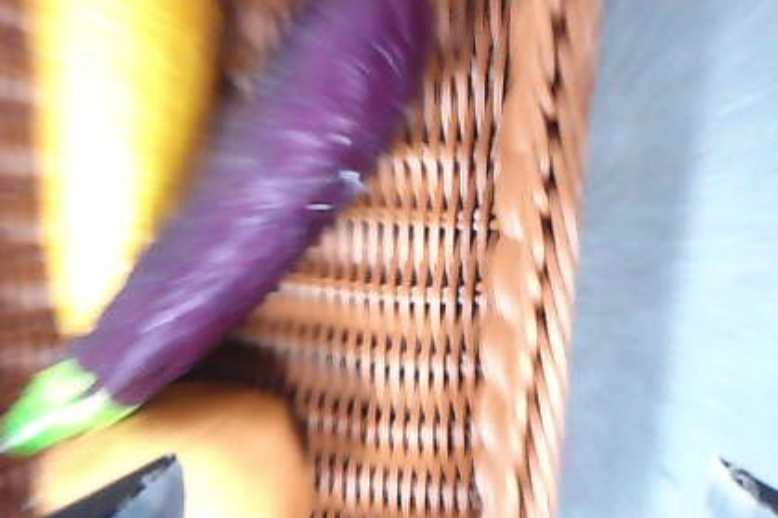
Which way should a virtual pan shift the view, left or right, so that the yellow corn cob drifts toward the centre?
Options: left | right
left
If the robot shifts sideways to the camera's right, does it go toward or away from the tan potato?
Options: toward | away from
away from
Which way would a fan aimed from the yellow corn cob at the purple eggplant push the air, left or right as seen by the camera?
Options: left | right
right
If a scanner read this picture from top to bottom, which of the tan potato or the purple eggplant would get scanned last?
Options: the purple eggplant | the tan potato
the tan potato
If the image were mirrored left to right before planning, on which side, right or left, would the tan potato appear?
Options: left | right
right
